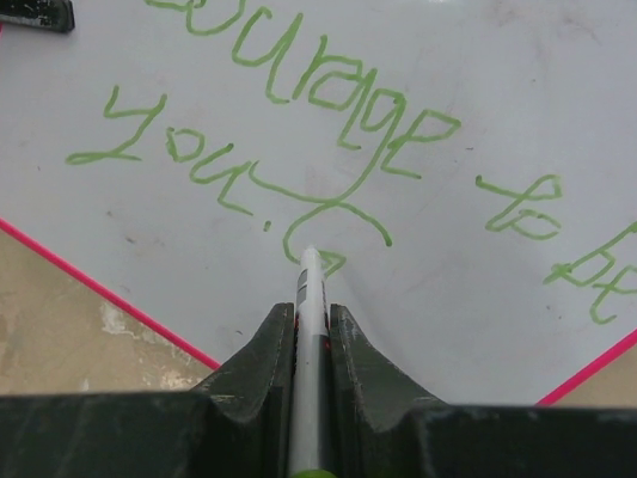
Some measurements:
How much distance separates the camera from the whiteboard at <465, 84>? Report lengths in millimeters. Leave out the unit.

207

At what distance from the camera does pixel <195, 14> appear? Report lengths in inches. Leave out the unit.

8.3

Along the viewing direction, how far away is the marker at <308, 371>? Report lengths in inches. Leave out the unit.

4.2

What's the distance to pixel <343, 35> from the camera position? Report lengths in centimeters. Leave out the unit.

20.6

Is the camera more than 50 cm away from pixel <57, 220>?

nope

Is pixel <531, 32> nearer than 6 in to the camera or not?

nope

